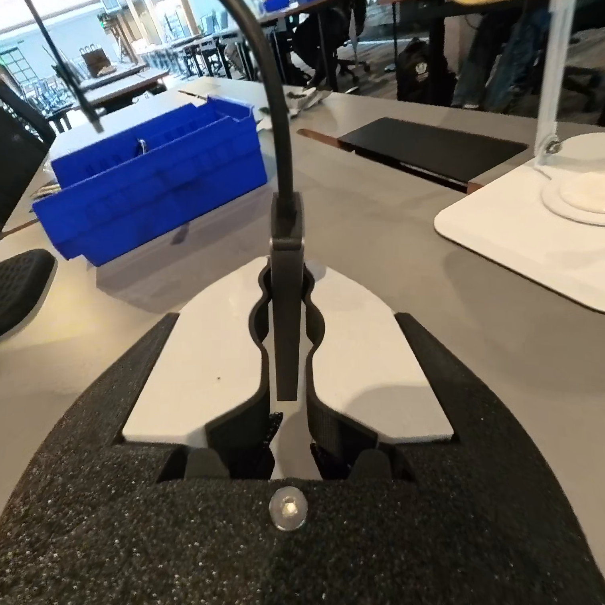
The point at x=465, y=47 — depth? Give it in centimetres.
214.3 cm.
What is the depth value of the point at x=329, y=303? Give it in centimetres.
9.9 cm.
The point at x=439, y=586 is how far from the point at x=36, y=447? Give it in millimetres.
297 mm.
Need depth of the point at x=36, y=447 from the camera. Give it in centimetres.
23.6 cm.
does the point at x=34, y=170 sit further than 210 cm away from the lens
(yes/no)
No.
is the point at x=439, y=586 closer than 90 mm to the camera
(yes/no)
Yes.
